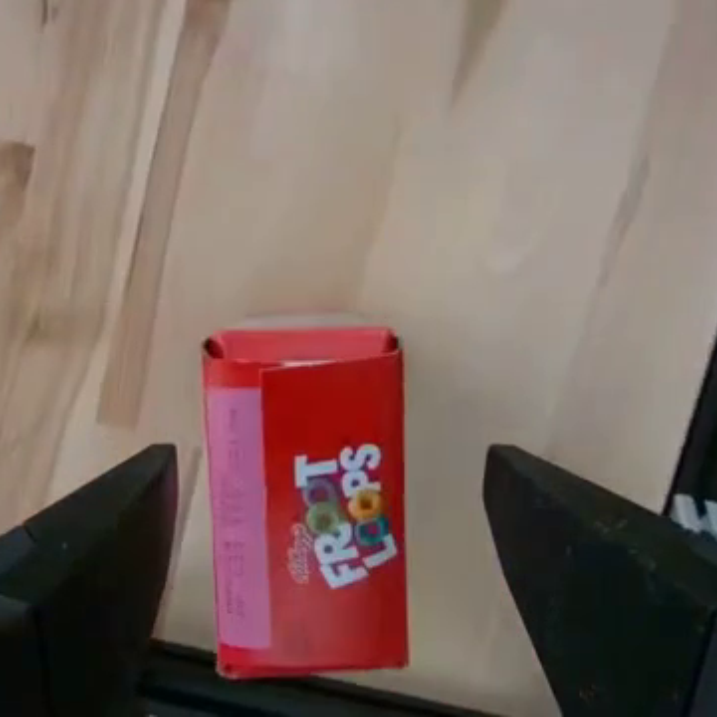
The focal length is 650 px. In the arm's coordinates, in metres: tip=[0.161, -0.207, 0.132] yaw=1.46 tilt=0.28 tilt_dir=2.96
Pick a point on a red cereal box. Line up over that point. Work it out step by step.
Red cereal box: pixel (307, 508)
Where the gripper would land: (330, 452)
Gap right in the picture ≈ -0.004 m
Gap up in the picture ≈ -0.011 m
Picture right, in the arm's axes = (cos(yaw), sin(yaw)) = (cos(1.46), sin(1.46)) = (0.111, 0.994)
Picture up, in the arm's axes = (-sin(yaw), cos(yaw)) = (-0.994, 0.111)
Move = gap right · picture right + gap up · picture up = -0.004 · (0.111, 0.994) + (-0.011) · (-0.994, 0.111) = (0.010, -0.005) m
Goal = tip + move = (0.161, -0.207) + (0.010, -0.005) = (0.171, -0.212) m
Distance to move = √(0.010² + (-0.005)²) = 0.011 m
Already lined up (within 0.02 m)? 0.011 < 0.02, so yes
